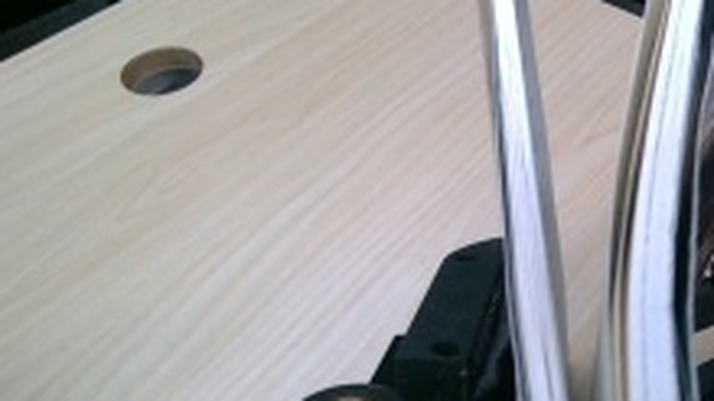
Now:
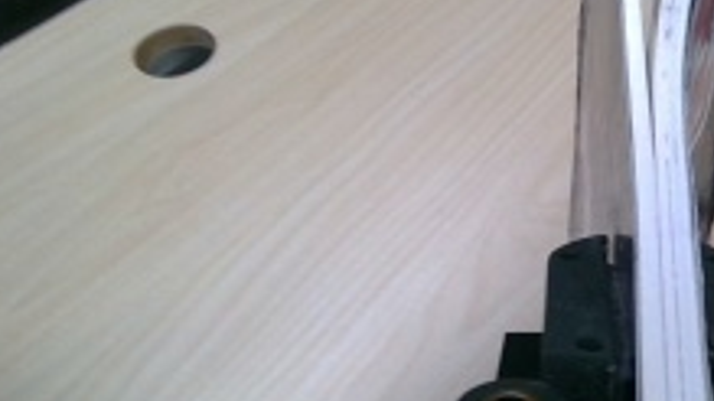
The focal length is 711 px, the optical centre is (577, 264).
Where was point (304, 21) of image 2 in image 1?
[291, 44]
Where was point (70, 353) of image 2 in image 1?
[44, 356]
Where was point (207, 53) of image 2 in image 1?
[194, 74]
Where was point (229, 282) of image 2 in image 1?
[210, 286]
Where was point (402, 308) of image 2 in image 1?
[384, 310]
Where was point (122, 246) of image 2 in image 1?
[102, 252]
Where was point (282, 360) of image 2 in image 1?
[261, 360]
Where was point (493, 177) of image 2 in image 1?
[475, 187]
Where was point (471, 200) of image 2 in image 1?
[453, 208]
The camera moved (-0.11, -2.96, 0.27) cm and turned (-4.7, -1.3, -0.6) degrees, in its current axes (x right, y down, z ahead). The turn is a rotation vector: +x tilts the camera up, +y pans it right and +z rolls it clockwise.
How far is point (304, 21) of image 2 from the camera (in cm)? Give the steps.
Match in image 1: (291, 44)
Lens distortion: small
Corrected for the turn = (291, 44) rotated by (4.7, 1.3, 0.6) degrees = (304, -22)
Disparity in y = -22 - 21 = -43 px
Pixels from centre = -22 - 264 = -286 px
Depth = (focal length * move down - pixels from centre * move ahead) / disparity = (711 * (-2.96) - (-286) * 0.27) / (-43) = (-2104.56 - (-77.22)) / (-43) = -2027.34 / (-43) = 47.1 cm
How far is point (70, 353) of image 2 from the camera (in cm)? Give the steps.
Match in image 1: (44, 356)
Lens distortion: small
Corrected for the turn = (44, 356) rotated by (4.7, 1.3, 0.6) degrees = (72, 291)
Disparity in y = 291 - 353 = -62 px
Pixels from centre = 291 - 264 = 27 px
Depth = (focal length * move down - pixels from centre * move ahead) / disparity = (711 * (-2.96) - 27 * 0.27) / (-62) = (-2104.56 - 7.29) / (-62) = -2111.85 / (-62) = 34.1 cm
